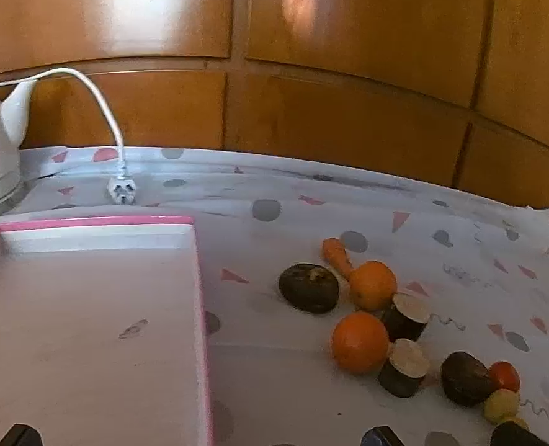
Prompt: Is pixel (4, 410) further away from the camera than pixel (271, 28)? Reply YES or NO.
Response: NO

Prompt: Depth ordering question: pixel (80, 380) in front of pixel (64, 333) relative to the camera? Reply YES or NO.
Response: YES

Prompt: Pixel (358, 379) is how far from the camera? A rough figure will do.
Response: About 23 centimeters

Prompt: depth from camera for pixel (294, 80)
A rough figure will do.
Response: About 52 centimeters

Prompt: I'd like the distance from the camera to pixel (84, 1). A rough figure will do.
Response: About 41 centimeters

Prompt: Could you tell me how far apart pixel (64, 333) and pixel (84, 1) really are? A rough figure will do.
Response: About 45 centimeters

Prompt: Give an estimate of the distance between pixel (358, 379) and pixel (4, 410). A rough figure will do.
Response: About 22 centimeters

